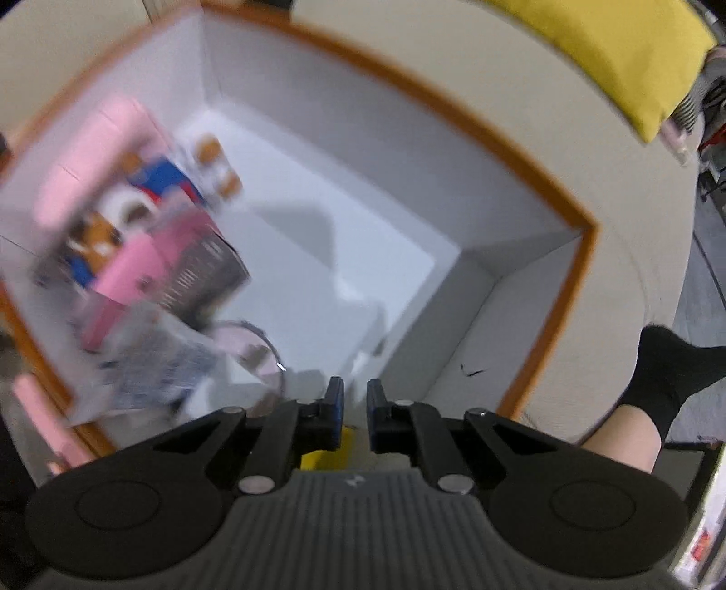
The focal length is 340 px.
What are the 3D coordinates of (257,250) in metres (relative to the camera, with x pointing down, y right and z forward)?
(-0.042, -0.070, 0.228)

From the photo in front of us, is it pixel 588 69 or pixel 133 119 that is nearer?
pixel 133 119

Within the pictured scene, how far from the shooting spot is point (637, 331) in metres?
0.279

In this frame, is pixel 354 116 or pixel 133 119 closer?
pixel 133 119

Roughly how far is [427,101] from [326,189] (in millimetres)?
108

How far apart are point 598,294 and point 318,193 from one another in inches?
10.82

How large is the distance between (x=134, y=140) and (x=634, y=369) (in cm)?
47.5

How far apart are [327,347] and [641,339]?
336 millimetres

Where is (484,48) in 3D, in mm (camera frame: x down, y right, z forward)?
(-351, 169, 333)

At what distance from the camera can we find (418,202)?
0.239 metres

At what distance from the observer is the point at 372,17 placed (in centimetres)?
33.3

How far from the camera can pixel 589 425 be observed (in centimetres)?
24.6

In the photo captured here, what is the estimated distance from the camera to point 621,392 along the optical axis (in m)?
0.259

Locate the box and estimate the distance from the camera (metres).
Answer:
[454, 113], 0.155 metres

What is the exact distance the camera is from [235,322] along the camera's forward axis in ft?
0.701

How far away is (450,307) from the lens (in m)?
0.238

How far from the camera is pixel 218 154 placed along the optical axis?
192mm
